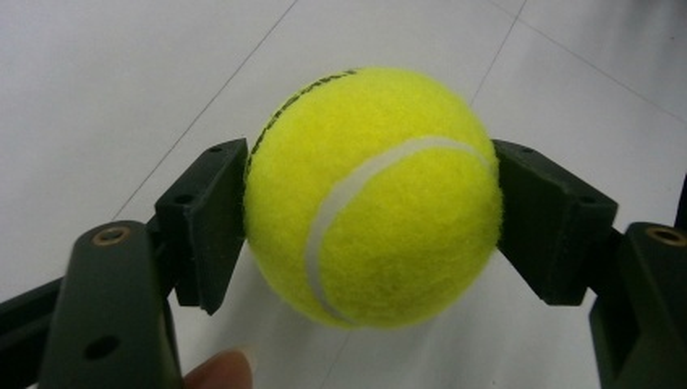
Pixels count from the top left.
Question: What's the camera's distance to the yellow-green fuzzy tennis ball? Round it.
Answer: around 0.07 m

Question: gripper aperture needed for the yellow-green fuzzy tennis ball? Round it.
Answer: around 0.06 m

